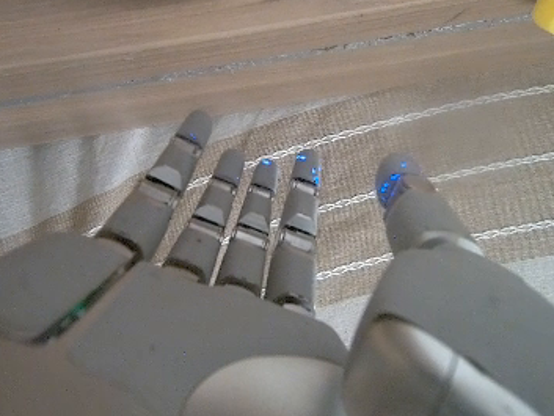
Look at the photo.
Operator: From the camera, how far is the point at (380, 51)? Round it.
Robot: 37 cm
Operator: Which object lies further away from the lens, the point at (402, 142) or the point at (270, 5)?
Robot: the point at (402, 142)
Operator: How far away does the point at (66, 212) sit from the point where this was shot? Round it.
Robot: 61 cm
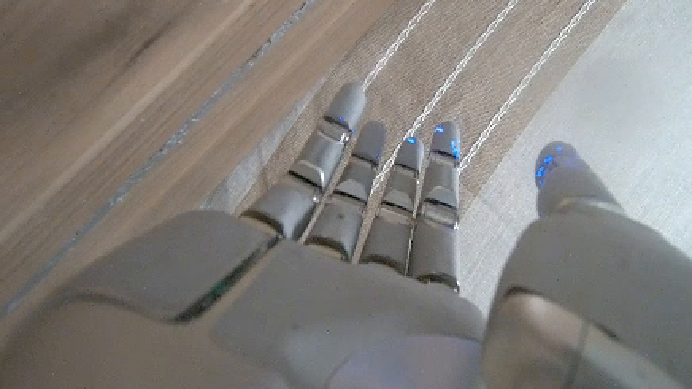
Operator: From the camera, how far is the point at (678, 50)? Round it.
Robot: 54 cm
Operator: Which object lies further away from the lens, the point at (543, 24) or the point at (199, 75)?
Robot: the point at (543, 24)
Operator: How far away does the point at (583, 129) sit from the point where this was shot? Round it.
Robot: 58 cm
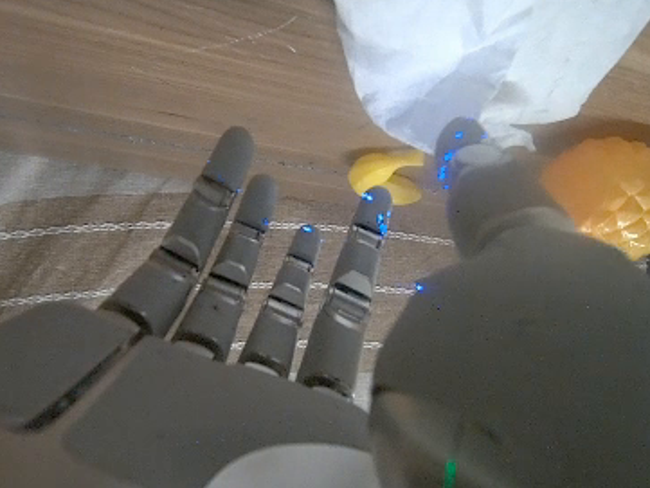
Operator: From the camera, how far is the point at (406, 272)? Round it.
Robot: 84 cm
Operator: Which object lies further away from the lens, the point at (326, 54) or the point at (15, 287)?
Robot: the point at (15, 287)
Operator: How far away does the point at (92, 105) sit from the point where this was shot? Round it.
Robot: 36 cm
